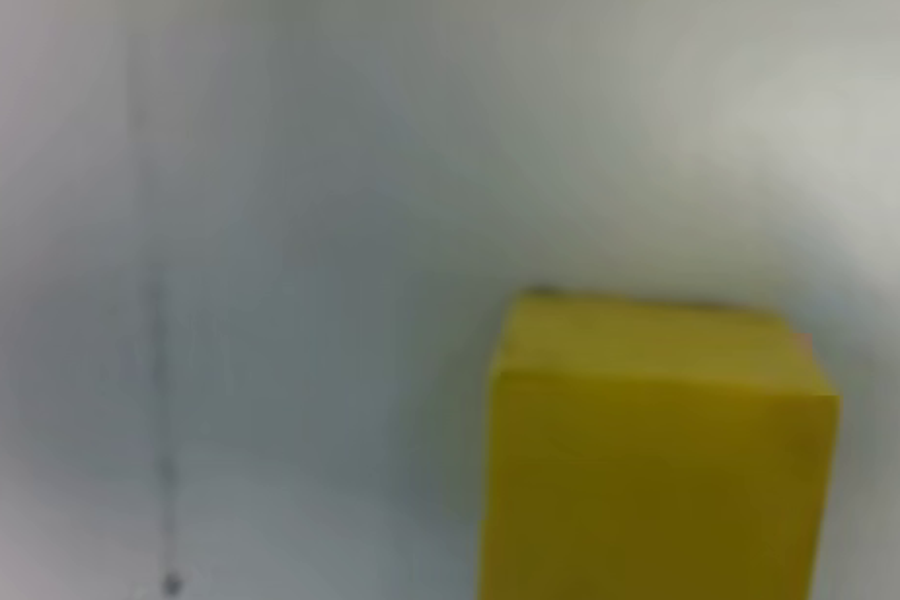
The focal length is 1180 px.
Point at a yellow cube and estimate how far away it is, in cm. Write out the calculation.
Pixel: (655, 493)
Opposite edges: (488, 470), (822, 508)
Size in pixels = √((822 − 488)² + (508 − 470)²) = 336 px
Physical size ≈ 4.3 cm
Distance from the camera = focal length × physical size ÷ size in pixels = 1180 × 4.3 ÷ 336 = 15.1 cm
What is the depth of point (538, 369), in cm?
14.9
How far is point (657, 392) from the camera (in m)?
0.147
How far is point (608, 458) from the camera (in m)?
0.151
